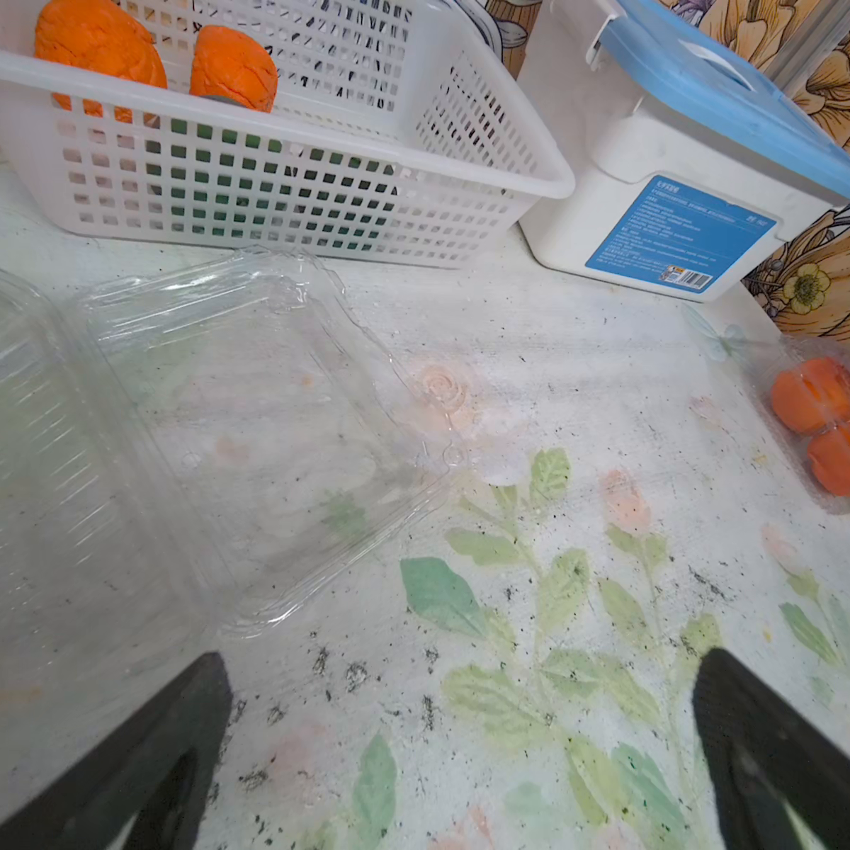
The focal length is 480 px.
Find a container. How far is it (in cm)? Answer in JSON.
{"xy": [707, 169], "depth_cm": 39.8}
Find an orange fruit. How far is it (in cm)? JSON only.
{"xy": [817, 394], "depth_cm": 46.2}
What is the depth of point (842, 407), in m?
0.45
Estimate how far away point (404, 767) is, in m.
0.20
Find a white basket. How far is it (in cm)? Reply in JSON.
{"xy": [207, 184], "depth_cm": 25.6}
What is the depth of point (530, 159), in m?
0.37
